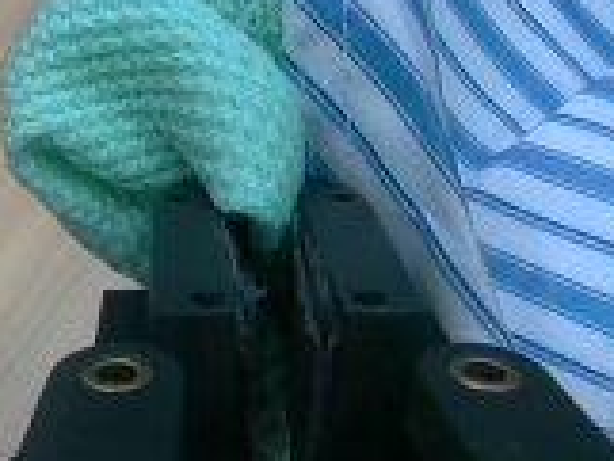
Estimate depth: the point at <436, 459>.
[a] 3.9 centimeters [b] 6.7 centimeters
b

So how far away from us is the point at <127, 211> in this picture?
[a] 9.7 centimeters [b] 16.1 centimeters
a

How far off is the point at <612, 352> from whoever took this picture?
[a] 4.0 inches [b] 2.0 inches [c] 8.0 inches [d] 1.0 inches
a

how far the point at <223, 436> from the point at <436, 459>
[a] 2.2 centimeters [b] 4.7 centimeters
a

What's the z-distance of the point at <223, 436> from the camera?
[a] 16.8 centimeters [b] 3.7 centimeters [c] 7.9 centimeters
c

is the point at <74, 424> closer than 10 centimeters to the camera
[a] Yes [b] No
a

